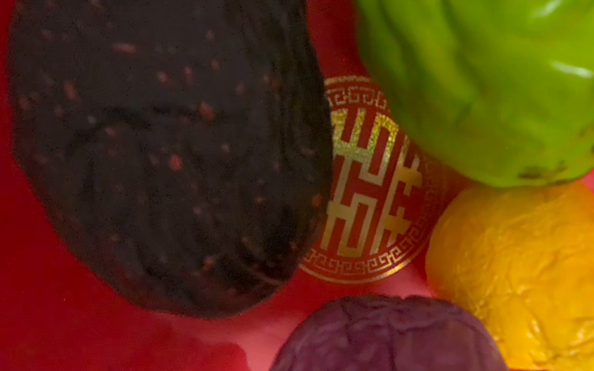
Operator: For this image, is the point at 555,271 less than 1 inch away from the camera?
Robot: No
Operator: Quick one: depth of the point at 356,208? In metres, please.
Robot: Approx. 0.125 metres
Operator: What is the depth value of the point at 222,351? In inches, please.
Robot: Approx. 5.0 inches
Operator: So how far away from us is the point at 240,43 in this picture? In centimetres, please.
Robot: Approx. 6.9 centimetres
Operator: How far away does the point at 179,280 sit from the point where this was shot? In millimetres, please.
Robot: Approx. 73 millimetres
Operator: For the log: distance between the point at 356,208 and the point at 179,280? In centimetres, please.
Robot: Approx. 6.5 centimetres
